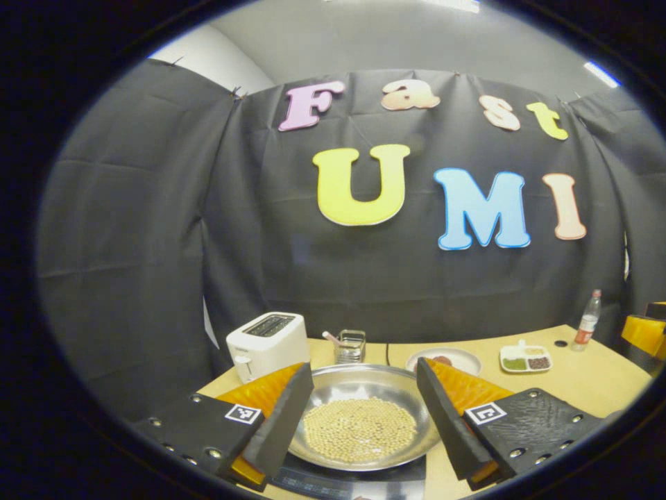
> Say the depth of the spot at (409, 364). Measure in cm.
53.2
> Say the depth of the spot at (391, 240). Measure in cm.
75.1
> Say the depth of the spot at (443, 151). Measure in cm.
70.4
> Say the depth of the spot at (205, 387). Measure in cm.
40.2
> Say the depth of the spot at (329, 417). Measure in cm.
31.1
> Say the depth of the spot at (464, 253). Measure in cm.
69.3
